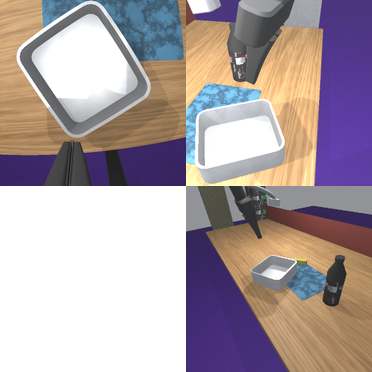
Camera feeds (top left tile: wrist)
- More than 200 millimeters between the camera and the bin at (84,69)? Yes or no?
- yes
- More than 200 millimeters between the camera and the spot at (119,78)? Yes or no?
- yes
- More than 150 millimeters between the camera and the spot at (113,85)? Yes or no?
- yes
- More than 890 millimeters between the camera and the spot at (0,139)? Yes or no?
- no
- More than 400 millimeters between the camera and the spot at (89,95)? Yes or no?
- no
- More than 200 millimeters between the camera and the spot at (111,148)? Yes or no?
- yes
